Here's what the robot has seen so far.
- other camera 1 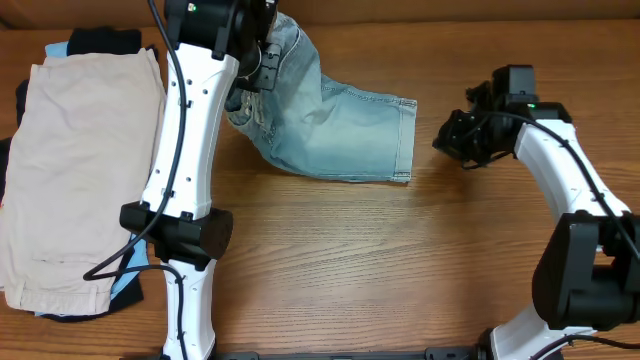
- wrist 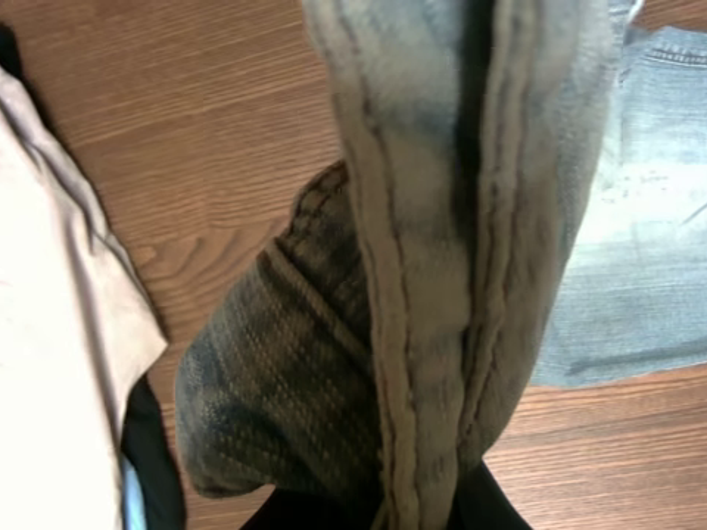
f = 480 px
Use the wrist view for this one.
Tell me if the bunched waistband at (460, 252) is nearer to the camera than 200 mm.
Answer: Yes.
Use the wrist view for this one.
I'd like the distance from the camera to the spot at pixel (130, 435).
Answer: 381 mm.
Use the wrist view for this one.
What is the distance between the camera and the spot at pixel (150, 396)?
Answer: 388 mm.
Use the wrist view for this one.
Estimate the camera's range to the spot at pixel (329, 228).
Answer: 92 mm.
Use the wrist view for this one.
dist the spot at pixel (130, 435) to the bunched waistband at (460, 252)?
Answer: 373 mm.
